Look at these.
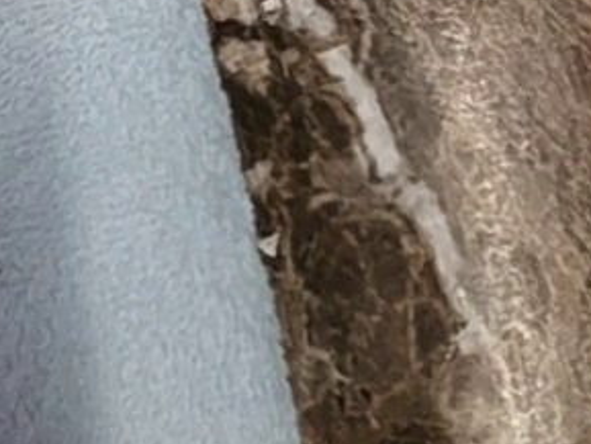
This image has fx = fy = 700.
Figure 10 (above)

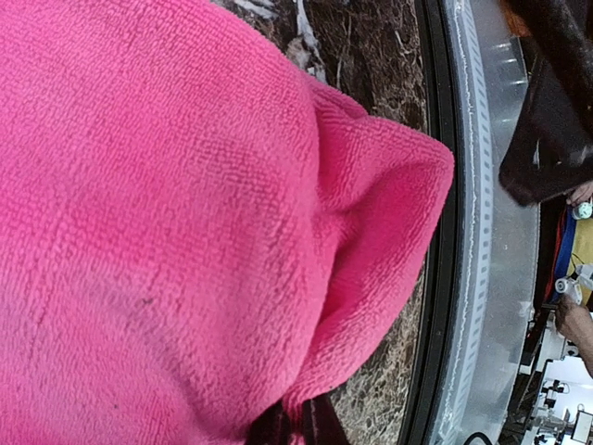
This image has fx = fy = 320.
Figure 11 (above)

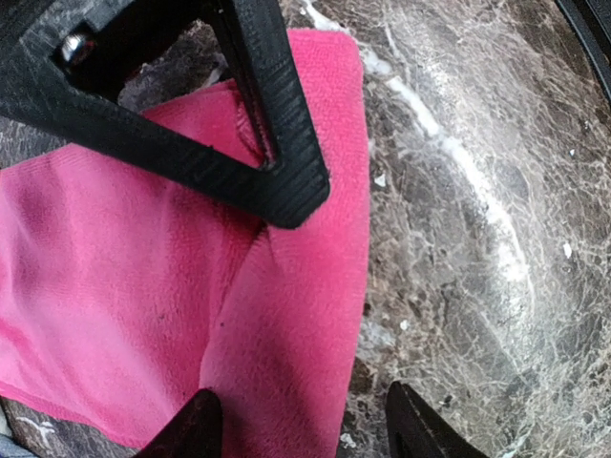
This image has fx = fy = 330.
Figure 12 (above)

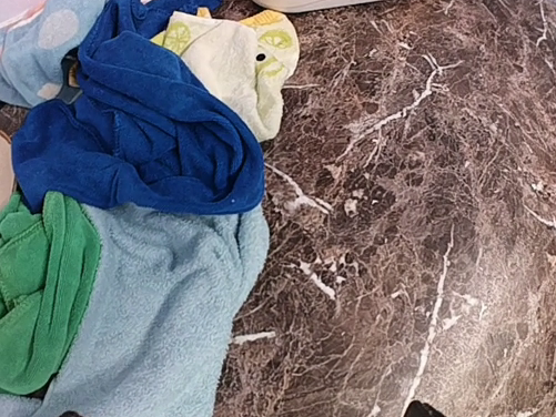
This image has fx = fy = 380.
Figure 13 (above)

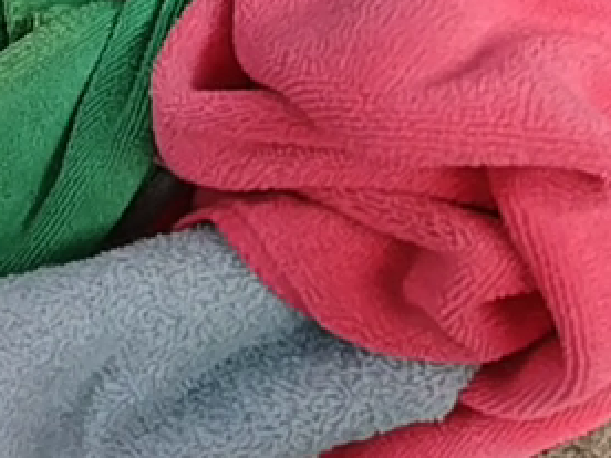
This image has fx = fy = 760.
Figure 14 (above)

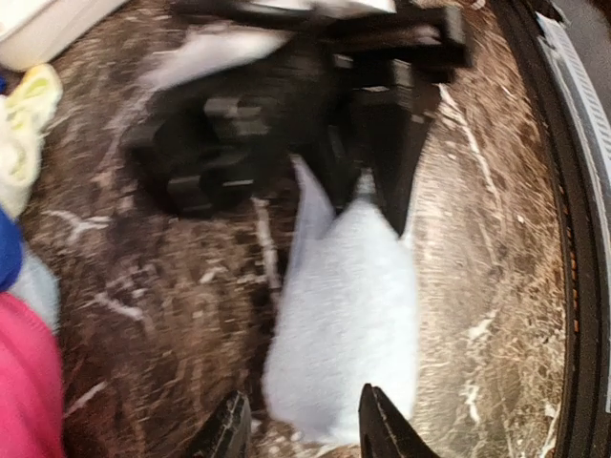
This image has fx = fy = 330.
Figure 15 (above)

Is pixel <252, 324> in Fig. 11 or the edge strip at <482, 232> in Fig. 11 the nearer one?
pixel <252, 324> in Fig. 11
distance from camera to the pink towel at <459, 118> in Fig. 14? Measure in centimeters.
11.9
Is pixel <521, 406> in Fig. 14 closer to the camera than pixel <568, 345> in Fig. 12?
Nope
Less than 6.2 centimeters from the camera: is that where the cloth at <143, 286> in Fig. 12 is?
Nope
